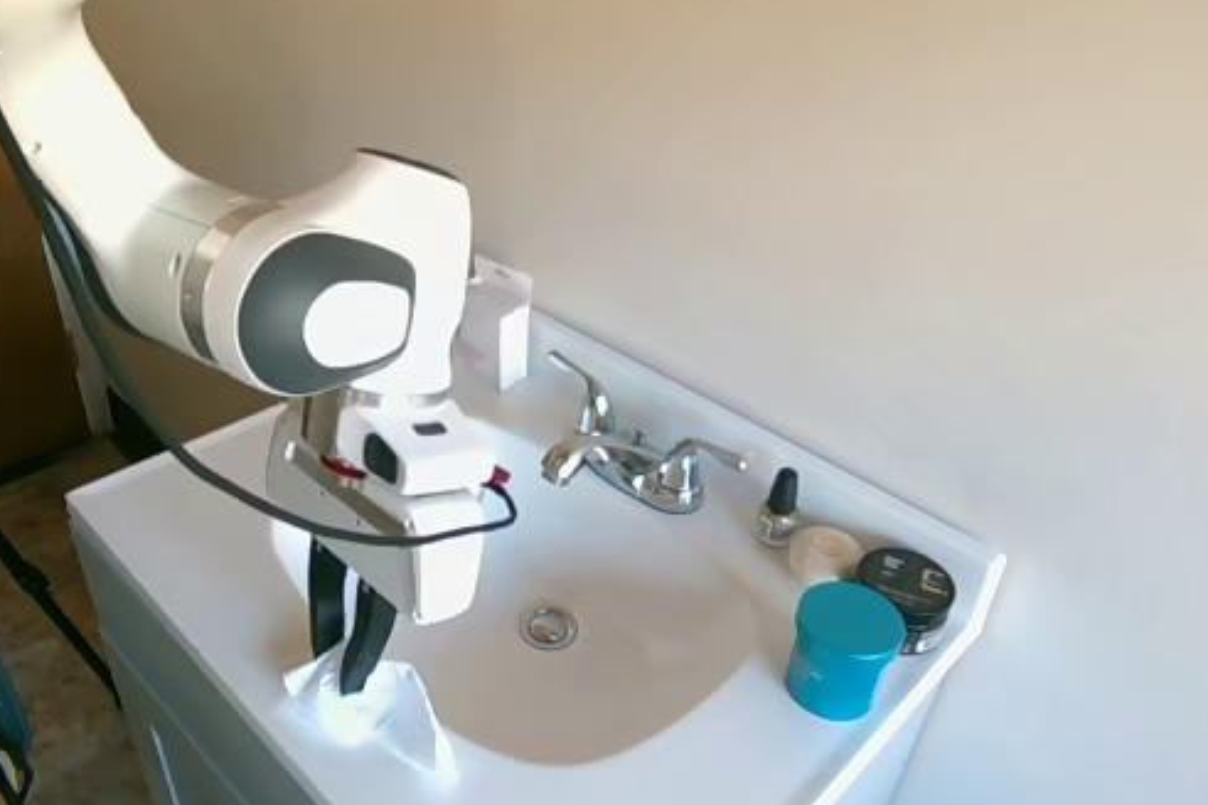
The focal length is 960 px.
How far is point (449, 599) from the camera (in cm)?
55.9
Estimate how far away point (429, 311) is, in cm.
54.8
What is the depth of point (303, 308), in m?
0.463
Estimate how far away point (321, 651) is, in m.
0.670
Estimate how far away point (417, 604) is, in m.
0.550
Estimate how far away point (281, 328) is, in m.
0.462
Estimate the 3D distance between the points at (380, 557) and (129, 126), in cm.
27.5
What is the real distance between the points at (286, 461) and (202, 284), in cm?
21.6
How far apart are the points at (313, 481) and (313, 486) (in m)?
0.003
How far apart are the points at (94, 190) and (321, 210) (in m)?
0.116
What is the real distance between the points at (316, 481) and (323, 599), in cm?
8.4
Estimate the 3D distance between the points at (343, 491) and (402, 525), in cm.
6.9
